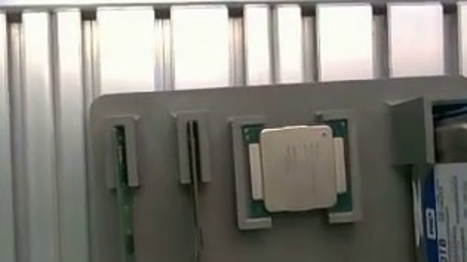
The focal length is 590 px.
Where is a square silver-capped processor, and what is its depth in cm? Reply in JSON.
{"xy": [298, 157], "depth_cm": 29.8}
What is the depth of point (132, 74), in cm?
31.5
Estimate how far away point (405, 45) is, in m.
0.32
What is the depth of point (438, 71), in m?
0.32
